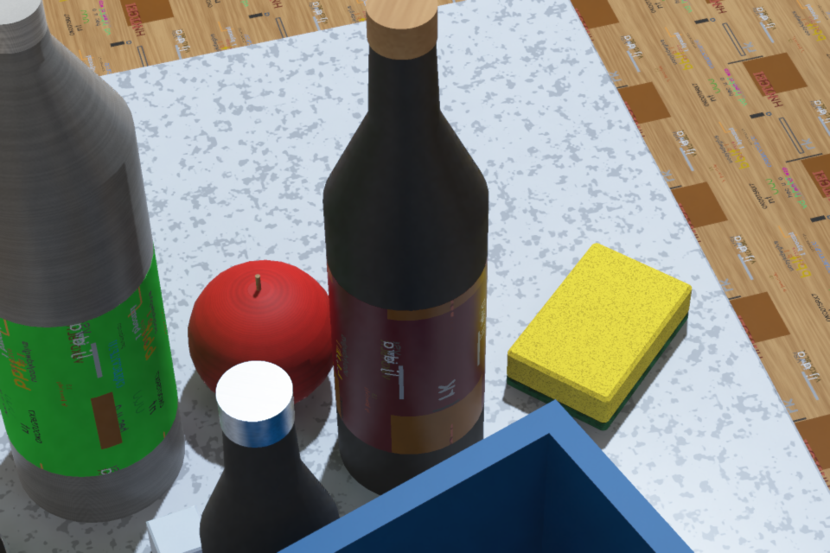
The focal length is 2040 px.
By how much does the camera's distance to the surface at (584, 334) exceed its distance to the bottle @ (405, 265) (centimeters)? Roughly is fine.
17 cm

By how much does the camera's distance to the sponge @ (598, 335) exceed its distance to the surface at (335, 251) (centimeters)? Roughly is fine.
15 cm

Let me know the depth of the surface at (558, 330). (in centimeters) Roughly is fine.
108 cm

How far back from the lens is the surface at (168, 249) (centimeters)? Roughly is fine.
116 cm

